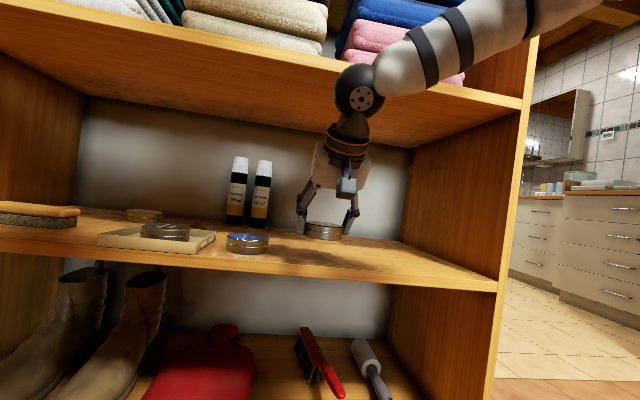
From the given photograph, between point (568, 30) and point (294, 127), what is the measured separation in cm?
363.8

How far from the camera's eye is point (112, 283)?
2.410ft

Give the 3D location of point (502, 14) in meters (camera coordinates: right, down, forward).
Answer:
(0.184, -0.188, 0.261)

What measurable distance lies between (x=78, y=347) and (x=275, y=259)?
552 mm

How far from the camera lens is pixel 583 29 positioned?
2.629 metres

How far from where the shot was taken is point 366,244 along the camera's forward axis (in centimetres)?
70.0

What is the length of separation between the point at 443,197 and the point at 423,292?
0.837ft

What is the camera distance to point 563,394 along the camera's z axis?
34.72 inches

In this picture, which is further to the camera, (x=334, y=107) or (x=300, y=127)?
(x=300, y=127)

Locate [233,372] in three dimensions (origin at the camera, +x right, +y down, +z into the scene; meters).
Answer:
(-0.184, 0.367, 0.550)

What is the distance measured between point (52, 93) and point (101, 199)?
0.276 meters

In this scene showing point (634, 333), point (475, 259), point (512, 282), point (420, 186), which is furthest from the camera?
point (512, 282)

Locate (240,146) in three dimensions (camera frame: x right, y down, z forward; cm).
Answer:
(-23.9, -16.1, 77.7)

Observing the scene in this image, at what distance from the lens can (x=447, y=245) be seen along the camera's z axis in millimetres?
611

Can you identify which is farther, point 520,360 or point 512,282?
point 512,282

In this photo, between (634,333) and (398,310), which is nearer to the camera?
(398,310)

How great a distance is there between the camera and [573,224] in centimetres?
193.9

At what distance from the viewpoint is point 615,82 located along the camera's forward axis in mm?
2338

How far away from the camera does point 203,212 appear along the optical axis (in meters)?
0.766

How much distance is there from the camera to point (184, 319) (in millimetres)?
766

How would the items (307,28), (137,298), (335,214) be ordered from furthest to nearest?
(335,214) > (137,298) > (307,28)

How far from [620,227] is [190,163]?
2.513 m

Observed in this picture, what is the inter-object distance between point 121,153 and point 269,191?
42.8cm
